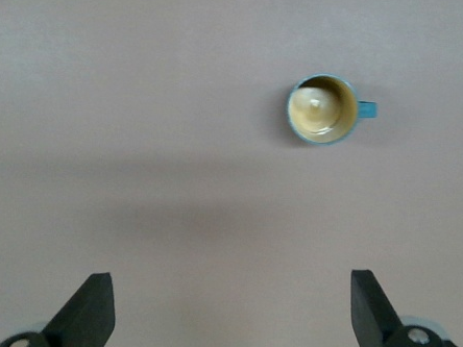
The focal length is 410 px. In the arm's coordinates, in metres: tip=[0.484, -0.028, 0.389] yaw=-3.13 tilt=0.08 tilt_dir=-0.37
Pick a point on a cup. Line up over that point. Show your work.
Cup: pixel (324, 108)
Spot straight below the gripper: (270, 150)
Error right in the picture ≈ 0.074 m
Error up in the picture ≈ 0.057 m
Picture right, in the arm's axes = (cos(yaw), sin(yaw)) = (cos(-3.13), sin(-3.13)) = (-1.000, -0.012)
Picture up, in the arm's axes = (-sin(yaw), cos(yaw)) = (0.012, -1.000)
Move = error right × picture right + error up × picture up = 0.074 × (-1.000, -0.012) + 0.057 × (0.012, -1.000) = (-0.073, -0.058) m
New position = tip + move = (0.484, -0.028) + (-0.073, -0.058) = (0.411, -0.086) m
Distance to move = √((-0.073)² + (-0.058)²) = 0.093 m
Already lined up (within 0.02 m)? 0.093 ≥ 0.02, so no
